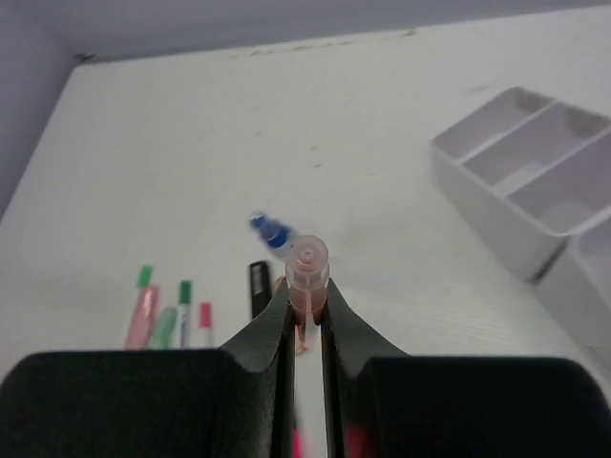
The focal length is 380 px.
Question: From the camera, how far is the spot at pixel (444, 167)?
Answer: approx. 34.3 centimeters

Question: Estimate the distance between the camera and the tabletop seen at (382, 115).
Answer: approx. 45.8 centimeters

Question: 70 centimeters — is the spot at pixel (463, 202) closer than that to the camera? True or false?
Answer: true

Question: Given the spot at pixel (305, 156) and the white organizer seen at (487, 214), return the one closer to the camera.
Answer: the white organizer seen at (487, 214)

Question: Quick one: depth of the pink pen seen at (308, 262)?
Answer: approx. 9.9 centimeters

Question: What's the depth to the spot at pixel (536, 197)?
Answer: approx. 26.8 centimeters

Question: Is the spot at pixel (134, 333) nearer than 60 centimeters to the camera or not? True or false?
Answer: true

